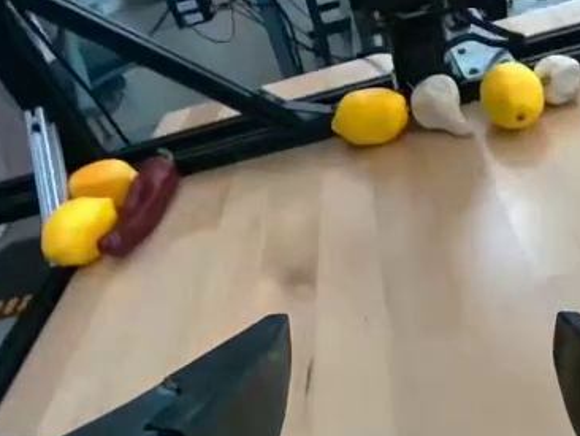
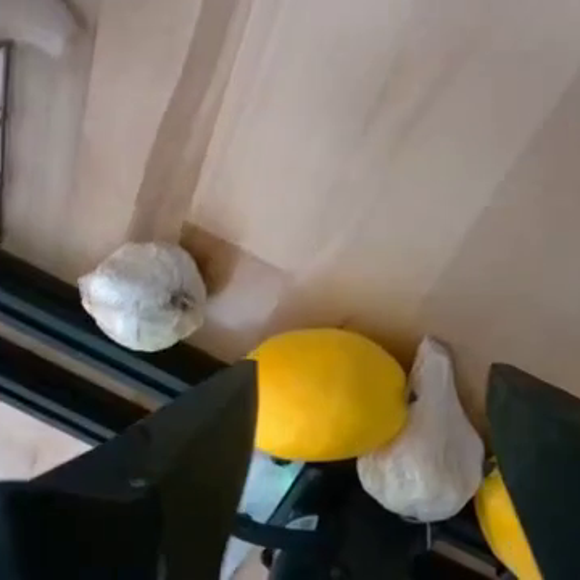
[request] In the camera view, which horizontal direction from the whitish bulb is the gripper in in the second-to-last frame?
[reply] left
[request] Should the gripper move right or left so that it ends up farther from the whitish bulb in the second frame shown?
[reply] left
